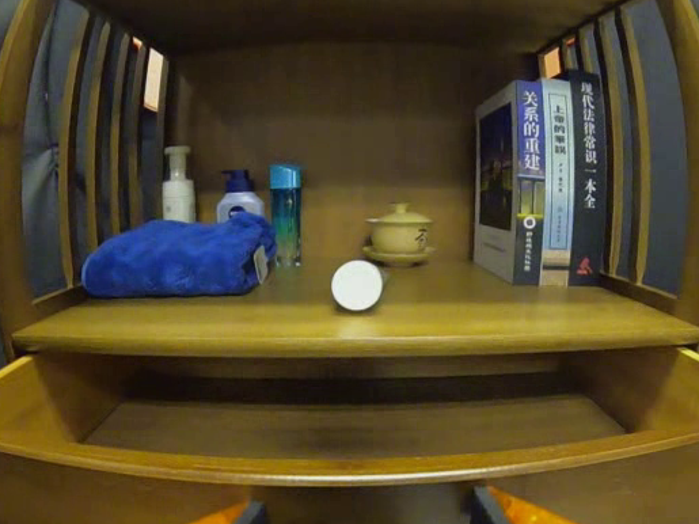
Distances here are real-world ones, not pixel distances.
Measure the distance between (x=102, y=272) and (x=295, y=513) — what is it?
1.201ft

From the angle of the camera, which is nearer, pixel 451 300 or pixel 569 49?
pixel 451 300

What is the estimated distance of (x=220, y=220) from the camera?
60.7cm

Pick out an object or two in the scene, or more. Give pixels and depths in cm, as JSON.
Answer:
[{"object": "white cylinder", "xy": [359, 285], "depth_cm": 34.1}, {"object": "folded blue towel", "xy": [177, 257], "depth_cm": 40.8}]

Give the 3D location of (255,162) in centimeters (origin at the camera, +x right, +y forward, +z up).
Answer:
(-14.0, 64.7, 17.5)

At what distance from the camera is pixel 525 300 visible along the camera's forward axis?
390 mm

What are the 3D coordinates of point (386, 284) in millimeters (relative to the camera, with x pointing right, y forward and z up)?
(39, 473, -27)

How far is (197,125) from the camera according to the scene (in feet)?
2.08

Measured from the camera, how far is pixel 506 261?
0.48 meters

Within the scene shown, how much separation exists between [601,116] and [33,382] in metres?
0.64

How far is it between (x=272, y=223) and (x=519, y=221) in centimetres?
33.3

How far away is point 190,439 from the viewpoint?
14.03 inches

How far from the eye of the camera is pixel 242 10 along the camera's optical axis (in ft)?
1.59

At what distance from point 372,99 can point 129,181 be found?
36.7 cm

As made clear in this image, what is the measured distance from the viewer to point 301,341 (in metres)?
0.29

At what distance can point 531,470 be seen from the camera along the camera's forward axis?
13.4 cm

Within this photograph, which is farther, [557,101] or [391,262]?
[391,262]
